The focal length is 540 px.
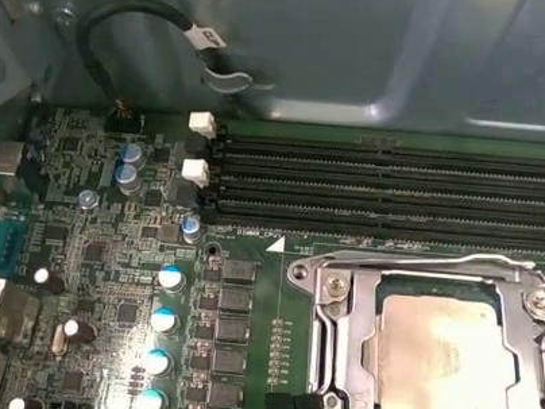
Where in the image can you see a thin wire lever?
(426, 259)

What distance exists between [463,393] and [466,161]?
0.286 ft

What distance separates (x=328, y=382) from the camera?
0.564 ft

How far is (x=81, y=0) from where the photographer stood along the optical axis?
16.7 cm

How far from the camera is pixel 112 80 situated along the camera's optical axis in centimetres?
20.1

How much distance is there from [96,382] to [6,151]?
8.4 cm

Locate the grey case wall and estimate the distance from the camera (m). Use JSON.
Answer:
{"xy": [278, 4], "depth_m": 0.167}

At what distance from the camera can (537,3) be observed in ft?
0.51

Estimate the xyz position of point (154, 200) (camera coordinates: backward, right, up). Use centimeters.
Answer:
(-20.1, -4.4, 0.2)

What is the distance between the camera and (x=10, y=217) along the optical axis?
0.637ft

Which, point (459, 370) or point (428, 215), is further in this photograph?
point (428, 215)

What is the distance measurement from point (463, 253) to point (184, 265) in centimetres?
10.1

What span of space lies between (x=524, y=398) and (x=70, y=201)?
0.561 feet

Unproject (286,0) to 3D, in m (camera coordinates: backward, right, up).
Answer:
(-0.165, 0.004, 0.062)

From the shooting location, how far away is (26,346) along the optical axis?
0.18 metres

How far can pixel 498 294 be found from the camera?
183 millimetres

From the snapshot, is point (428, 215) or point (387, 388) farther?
point (428, 215)

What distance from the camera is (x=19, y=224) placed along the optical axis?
0.641 feet

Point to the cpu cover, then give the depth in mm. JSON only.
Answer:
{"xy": [541, 343], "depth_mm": 177}

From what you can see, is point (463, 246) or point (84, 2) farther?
point (463, 246)
